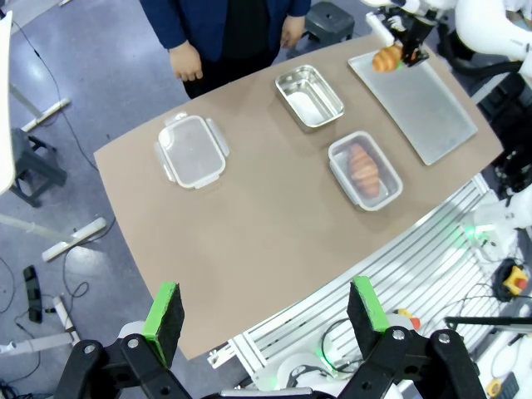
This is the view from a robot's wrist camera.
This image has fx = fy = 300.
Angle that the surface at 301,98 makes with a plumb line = 89 degrees
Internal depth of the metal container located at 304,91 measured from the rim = 5.2 cm
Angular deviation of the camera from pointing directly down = 17 degrees
